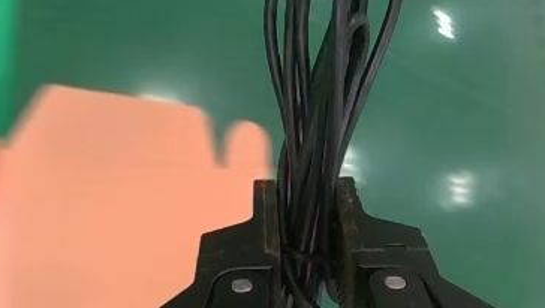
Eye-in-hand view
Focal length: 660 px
Prompt: Of the two, the surface at 333,79 and the surface at 24,11, which one is farther back? Answer in a sentence.
Response: My answer is the surface at 24,11.

Prompt: Tell me the distance between the surface at 153,183 and the surface at 241,97. Answer in a sentence.
Response: That's roughly 19.5 cm.

Prompt: What distance separates the surface at 261,265 from the camera? Tell me briefly.
Response: 11.8 cm, roughly.

Prompt: Compute the depth of the surface at 69,192 in camera coordinates. Answer in a sentence.
Response: I'd say 43.6 cm.

Prompt: Length of the straight line joining the surface at 333,79 and the surface at 416,301? Tell me briefly.
Response: ~5.5 cm

